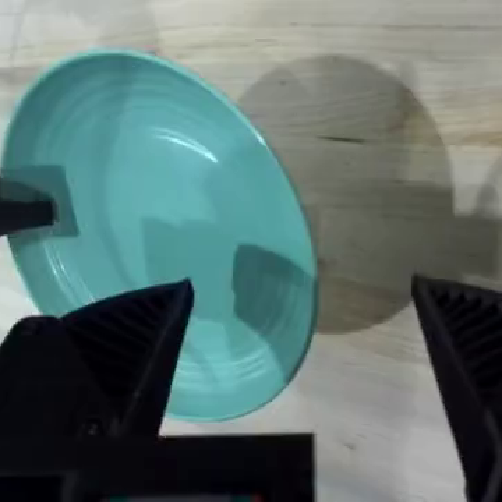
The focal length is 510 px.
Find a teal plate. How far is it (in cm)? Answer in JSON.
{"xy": [135, 145], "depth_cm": 23.5}
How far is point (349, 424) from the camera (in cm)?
35.6
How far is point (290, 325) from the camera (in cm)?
21.6
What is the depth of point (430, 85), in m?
0.289
